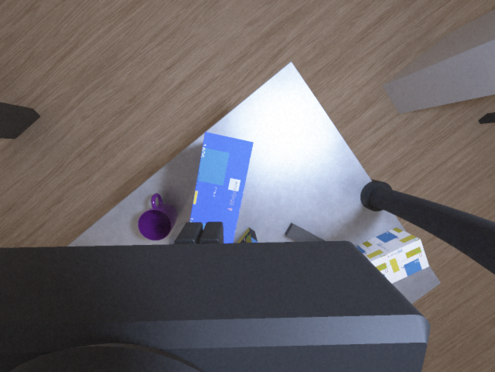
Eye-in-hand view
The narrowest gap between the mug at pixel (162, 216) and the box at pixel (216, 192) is 7.6 centimetres.
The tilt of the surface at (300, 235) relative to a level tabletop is 0 degrees.
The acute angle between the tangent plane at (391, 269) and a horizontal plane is 0 degrees.
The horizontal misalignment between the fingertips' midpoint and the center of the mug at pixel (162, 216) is 22.7 centimetres.
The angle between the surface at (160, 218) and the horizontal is 1 degree.
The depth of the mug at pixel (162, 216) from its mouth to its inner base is 8.3 centimetres.
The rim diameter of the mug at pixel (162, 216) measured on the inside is 7.8 centimetres.
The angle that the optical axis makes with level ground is 79 degrees.
